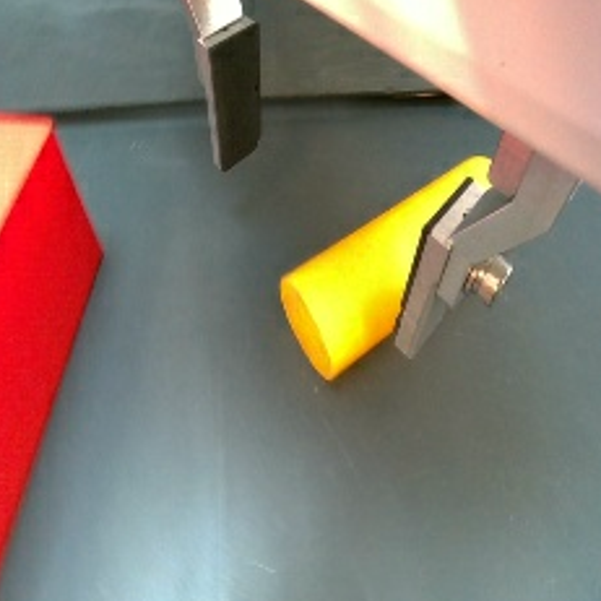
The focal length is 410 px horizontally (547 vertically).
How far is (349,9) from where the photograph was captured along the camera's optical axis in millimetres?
83

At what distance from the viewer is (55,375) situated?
14.4cm

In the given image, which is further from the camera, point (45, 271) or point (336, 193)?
point (336, 193)

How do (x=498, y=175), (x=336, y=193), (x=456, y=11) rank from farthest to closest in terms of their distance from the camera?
1. (x=336, y=193)
2. (x=498, y=175)
3. (x=456, y=11)

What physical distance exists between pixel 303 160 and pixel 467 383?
4.40 inches

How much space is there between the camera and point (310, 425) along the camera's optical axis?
0.466 feet

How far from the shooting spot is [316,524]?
12.7cm

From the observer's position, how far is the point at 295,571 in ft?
0.40

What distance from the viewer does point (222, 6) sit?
147mm

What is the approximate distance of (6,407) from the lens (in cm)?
11.9

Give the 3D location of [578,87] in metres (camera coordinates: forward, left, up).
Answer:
(0.059, -0.040, 0.023)

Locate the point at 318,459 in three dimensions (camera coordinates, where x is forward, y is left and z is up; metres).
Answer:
(0.137, -0.006, -0.040)

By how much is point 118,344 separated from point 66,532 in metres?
0.05

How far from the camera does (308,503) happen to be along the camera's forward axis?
0.426ft

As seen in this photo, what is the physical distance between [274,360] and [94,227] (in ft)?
0.32

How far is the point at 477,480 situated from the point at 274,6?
18.9 centimetres

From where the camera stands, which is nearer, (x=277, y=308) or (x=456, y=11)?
(x=456, y=11)

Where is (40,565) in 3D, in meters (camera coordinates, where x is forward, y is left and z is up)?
(0.119, 0.079, -0.060)

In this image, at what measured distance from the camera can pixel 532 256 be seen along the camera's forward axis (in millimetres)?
181

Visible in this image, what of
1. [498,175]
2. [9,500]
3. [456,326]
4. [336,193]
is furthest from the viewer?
[336,193]

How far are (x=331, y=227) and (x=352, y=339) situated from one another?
0.06 meters

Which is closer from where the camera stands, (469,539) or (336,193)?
(469,539)

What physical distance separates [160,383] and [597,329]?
17.1 centimetres
